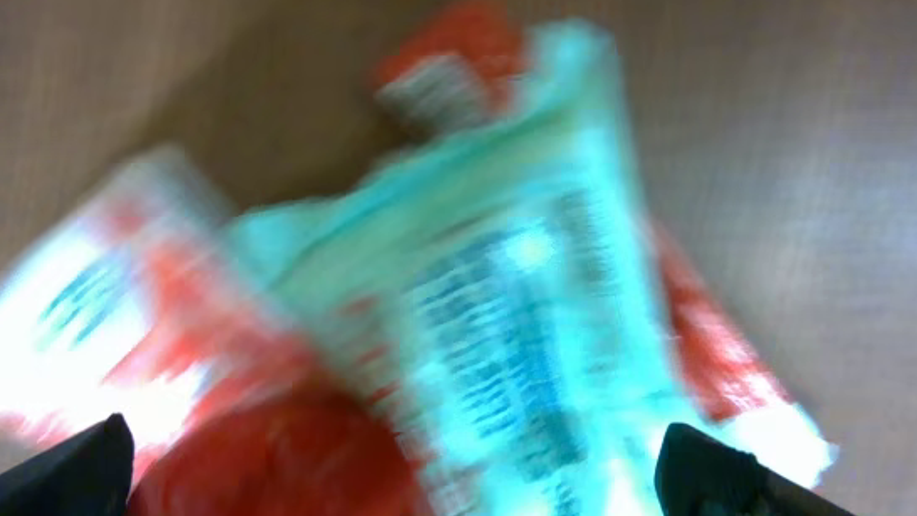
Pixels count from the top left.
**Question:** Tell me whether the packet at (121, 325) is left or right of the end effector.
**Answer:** left

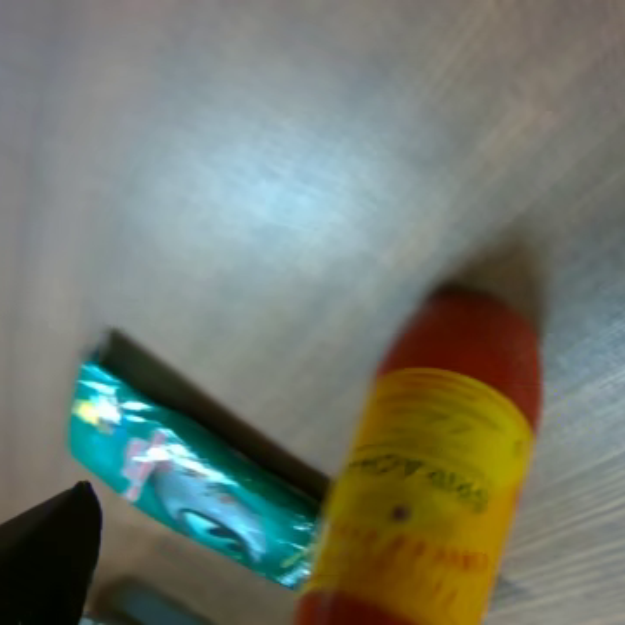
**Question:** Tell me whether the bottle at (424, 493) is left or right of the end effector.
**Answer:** right

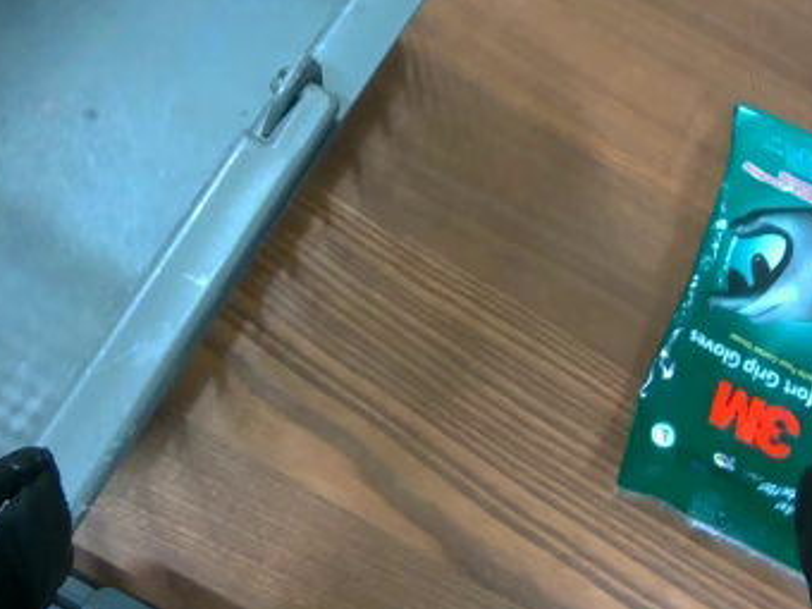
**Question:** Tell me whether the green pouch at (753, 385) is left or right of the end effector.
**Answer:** right

